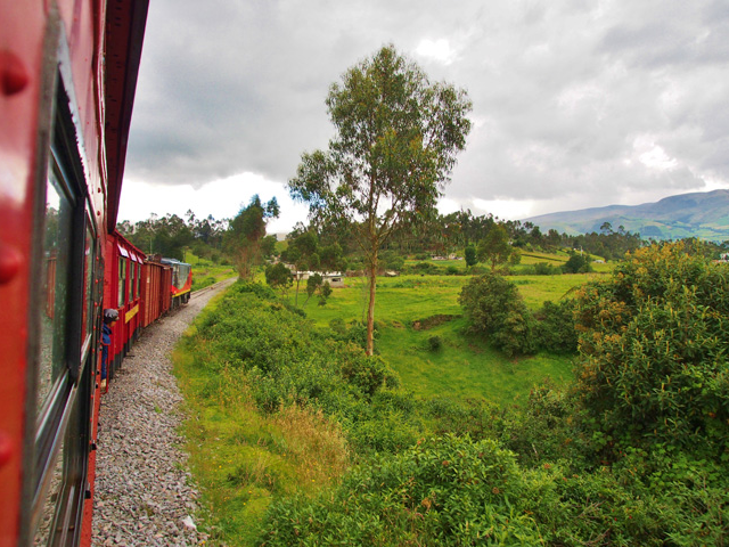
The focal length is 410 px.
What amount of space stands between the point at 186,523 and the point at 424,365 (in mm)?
19094

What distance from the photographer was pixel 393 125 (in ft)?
55.4

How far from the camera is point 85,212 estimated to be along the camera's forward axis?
167 cm

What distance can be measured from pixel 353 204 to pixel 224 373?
9.29 meters

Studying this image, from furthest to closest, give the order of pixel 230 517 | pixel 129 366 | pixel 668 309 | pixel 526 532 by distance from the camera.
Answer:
pixel 129 366
pixel 668 309
pixel 230 517
pixel 526 532

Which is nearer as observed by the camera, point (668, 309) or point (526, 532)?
point (526, 532)

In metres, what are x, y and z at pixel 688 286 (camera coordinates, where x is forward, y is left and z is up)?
(6.83, -5.38, -0.21)

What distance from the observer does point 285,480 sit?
5563mm

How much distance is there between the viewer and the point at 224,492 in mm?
5026

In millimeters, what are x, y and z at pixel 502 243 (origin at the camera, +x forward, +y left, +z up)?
(42525, -14338, 3144)

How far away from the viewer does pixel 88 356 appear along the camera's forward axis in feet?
8.13

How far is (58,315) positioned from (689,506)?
5.83 metres

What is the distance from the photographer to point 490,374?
2215 cm

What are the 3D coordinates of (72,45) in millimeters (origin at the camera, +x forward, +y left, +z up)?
(853, 610, 477)

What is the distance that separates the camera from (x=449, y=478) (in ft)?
14.6

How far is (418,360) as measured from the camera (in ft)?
76.0

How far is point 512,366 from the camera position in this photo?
2293 centimetres

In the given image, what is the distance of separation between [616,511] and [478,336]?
2270 centimetres

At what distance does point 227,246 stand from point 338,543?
166ft

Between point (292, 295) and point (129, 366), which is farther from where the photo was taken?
point (292, 295)

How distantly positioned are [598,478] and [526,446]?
359 cm

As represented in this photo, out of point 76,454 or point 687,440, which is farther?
point 687,440

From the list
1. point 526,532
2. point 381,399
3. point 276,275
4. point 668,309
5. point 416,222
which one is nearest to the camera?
point 526,532
